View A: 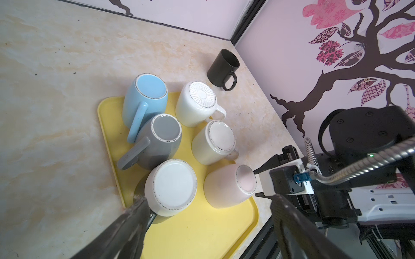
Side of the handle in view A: left.
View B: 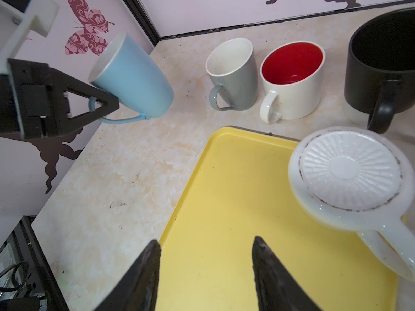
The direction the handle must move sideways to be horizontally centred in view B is left.
